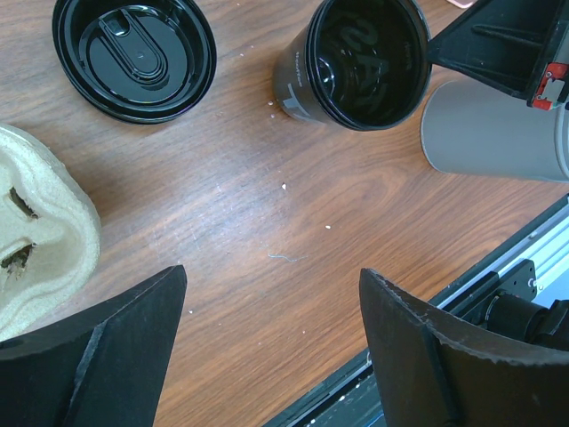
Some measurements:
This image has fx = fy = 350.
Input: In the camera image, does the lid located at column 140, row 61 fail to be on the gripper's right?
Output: yes
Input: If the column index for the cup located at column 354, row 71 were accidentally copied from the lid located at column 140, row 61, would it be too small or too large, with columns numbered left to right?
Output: too small
